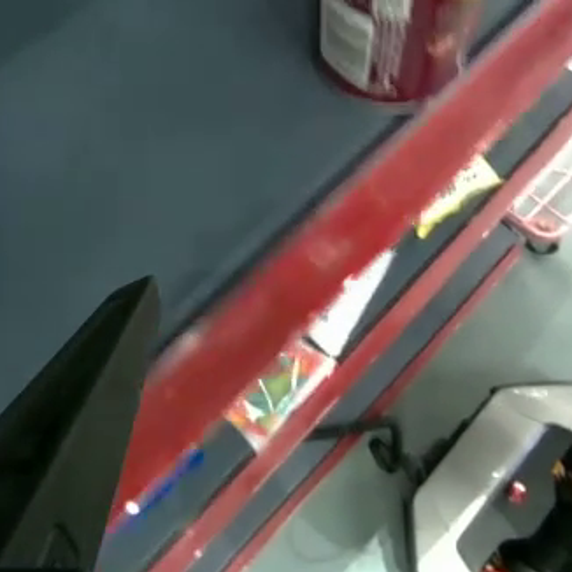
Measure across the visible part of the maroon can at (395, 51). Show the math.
Physical span ~ 5.8 cm
Edges: (320, 51), (465, 51)
Span in the image = 465 - 320 = 145 px
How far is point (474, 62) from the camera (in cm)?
24.6
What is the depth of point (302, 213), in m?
0.223
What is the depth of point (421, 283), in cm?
68.4
